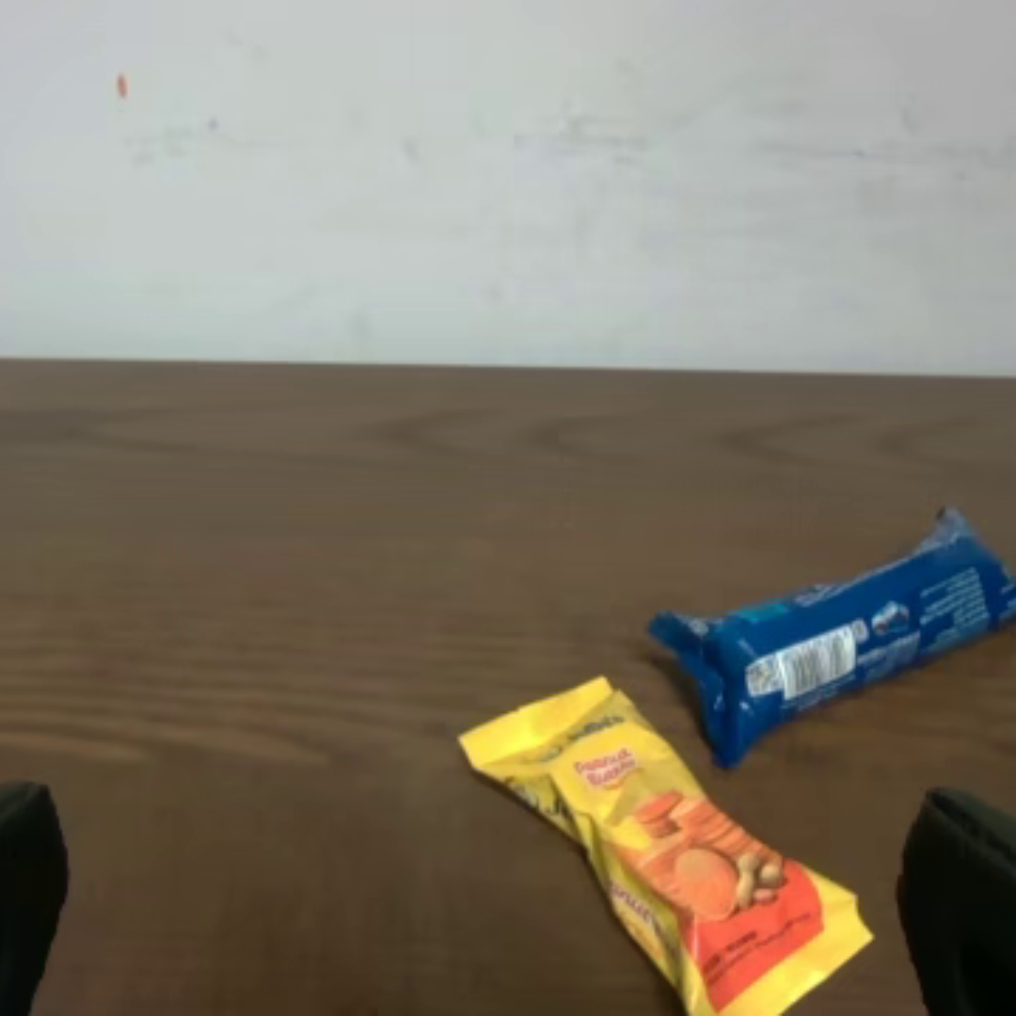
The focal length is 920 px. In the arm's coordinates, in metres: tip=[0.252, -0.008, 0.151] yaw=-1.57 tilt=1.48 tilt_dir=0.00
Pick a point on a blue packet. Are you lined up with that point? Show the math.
Blue packet: at (828, 639)
Going straight down, the gripper lands: below the image
Gap right in the image ≈ 0.131 m
Gap up in the image ≈ 0.192 m
Image right, in the arm's axes = (cos(yaw), sin(yaw)) = (cos(-1.57), sin(-1.57)) = (0.001, -1.000)
Image up, in the arm's axes = (-sin(yaw), cos(yaw)) = (1.000, 0.001)
Move = gap right × image right + gap up × image up = 0.131 × (0.001, -1.000) + 0.192 × (1.000, 0.001) = (0.192, -0.131) m
New position = tip + move = (0.252, -0.008) + (0.192, -0.131) = (0.444, -0.139) m
Distance to move = √(0.192² + (-0.131)²) = 0.232 m
Lined up (within 0.02 m)? 0.232 ≥ 0.02, so no
